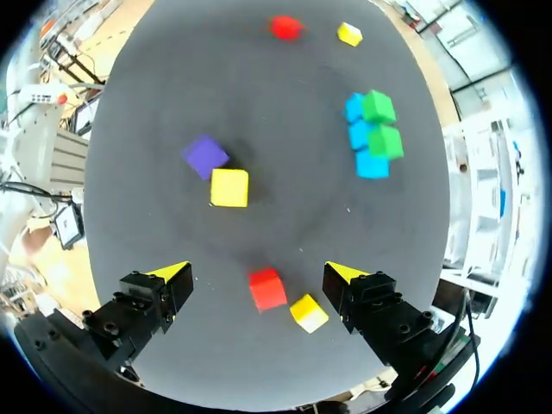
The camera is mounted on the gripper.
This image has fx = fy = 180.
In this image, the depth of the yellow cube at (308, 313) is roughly 16.7 cm.
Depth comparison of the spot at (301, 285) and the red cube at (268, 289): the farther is the spot at (301, 285).
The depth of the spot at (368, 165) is 18.4 cm.
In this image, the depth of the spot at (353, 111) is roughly 19.0 cm.
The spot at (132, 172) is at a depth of 16.8 cm.
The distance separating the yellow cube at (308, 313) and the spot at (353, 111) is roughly 24.4 cm.
